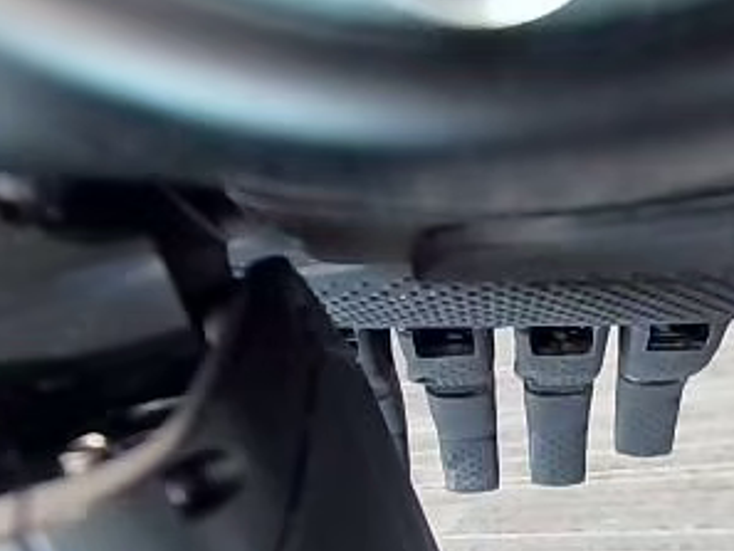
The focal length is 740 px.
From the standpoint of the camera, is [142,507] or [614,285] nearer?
[142,507]

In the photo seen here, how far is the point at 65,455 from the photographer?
59 mm

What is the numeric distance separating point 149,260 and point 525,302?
0.042m

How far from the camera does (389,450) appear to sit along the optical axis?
66mm

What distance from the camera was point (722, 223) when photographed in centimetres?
6.1

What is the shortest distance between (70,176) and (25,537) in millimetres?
26

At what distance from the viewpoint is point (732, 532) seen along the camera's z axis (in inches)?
22.73

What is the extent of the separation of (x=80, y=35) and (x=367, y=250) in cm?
2.7

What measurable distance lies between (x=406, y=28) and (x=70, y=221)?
1.08 inches

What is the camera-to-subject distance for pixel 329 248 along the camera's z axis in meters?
0.071

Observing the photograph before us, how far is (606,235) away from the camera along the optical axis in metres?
0.065

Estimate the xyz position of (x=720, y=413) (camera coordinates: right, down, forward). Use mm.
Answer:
(306, 117, 600)

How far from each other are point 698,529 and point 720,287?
0.620 metres

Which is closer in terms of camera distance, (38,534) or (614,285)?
(38,534)

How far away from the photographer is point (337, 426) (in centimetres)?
6.1

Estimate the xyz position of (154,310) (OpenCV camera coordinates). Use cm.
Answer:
(-1.5, 0.3, 5.8)

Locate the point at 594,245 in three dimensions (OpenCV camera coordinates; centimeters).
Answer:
(2.1, -0.3, 6.7)

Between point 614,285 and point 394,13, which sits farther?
point 614,285

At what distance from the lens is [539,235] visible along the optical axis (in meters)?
0.066

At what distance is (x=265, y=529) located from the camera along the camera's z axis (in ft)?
0.168

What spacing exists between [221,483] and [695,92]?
0.043 metres
